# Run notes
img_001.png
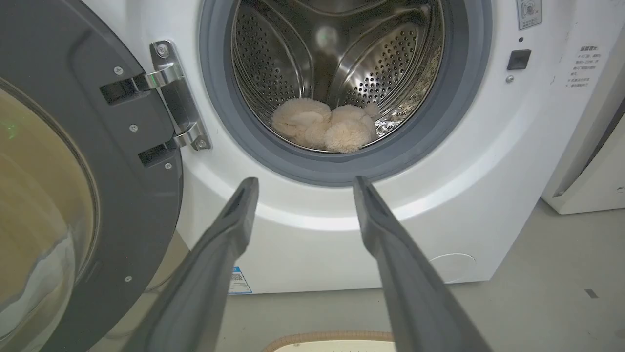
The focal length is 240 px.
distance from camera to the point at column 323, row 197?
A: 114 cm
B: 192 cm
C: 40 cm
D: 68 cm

C

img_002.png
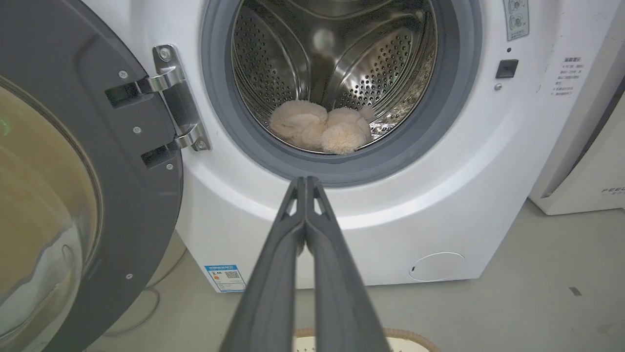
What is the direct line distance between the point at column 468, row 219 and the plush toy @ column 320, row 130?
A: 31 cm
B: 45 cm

A

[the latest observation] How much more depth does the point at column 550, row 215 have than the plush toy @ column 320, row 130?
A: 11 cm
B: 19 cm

B

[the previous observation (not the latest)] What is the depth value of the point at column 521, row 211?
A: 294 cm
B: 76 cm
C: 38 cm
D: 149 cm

C

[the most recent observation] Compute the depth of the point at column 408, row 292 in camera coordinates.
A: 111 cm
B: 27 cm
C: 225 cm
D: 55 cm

D

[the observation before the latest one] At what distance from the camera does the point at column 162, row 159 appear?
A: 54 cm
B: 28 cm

B

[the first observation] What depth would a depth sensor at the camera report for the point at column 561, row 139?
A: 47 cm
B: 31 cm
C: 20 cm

B

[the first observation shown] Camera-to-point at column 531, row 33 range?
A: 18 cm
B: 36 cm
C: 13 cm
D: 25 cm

D

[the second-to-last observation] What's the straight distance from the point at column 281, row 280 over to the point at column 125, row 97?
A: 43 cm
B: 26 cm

A

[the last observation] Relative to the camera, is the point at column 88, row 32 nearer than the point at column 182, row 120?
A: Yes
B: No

A

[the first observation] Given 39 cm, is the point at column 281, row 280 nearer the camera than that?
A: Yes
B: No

B

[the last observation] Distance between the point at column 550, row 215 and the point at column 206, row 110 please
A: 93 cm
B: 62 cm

A

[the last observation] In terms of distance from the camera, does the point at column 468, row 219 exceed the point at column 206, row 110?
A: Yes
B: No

A

